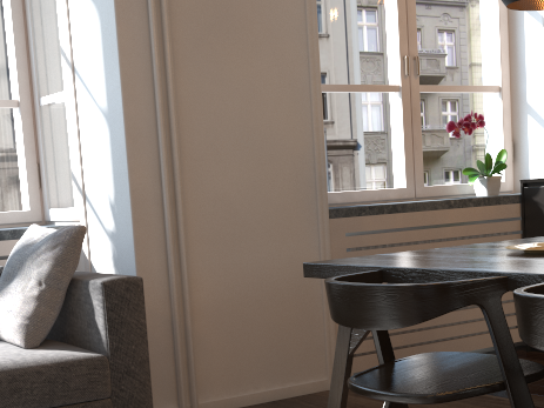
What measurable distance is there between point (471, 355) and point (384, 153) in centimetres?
5633

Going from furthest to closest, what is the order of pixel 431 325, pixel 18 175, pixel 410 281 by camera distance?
pixel 18 175
pixel 431 325
pixel 410 281

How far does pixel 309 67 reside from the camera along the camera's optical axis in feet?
15.1

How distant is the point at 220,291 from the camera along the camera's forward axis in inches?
171

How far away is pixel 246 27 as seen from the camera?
444cm

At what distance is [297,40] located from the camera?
4583 millimetres

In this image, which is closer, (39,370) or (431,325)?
(39,370)

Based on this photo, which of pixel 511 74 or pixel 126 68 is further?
pixel 511 74

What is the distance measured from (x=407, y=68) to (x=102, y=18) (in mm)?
1625

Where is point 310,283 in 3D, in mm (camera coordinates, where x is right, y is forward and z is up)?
(172, 4592, -354)

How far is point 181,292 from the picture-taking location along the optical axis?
425 cm

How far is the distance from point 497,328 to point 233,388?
80.6 inches

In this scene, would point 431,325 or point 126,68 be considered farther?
point 431,325

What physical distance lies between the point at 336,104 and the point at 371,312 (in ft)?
166

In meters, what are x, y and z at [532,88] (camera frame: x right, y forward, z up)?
(1.37, 5.48, 0.60)

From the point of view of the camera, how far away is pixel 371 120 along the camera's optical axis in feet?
193

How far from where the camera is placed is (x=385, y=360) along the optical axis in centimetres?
294

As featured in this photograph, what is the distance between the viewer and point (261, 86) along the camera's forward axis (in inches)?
176

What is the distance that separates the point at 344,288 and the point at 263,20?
84.0 inches

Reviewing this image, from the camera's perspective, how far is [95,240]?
4462 mm

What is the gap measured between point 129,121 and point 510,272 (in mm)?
2043

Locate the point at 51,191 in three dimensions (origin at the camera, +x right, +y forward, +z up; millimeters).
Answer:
(-3595, 17301, 192)

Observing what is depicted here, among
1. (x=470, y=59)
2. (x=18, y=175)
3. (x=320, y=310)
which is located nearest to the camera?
(x=320, y=310)
